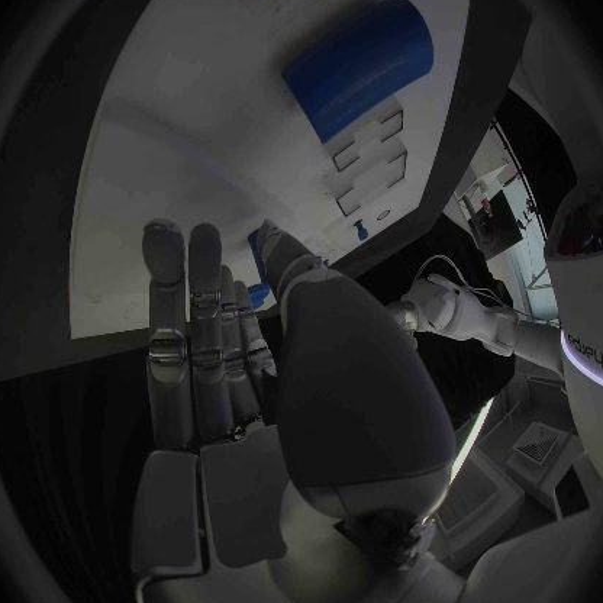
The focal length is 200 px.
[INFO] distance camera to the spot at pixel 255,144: 9 cm
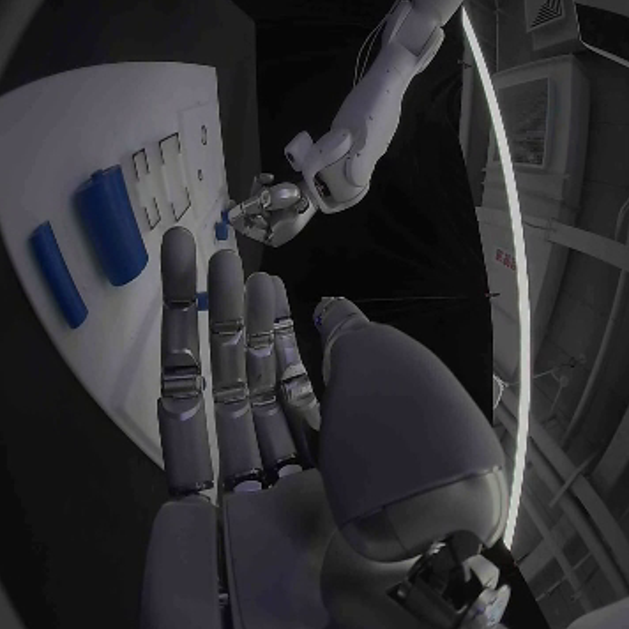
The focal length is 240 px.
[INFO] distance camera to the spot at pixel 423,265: 79 cm
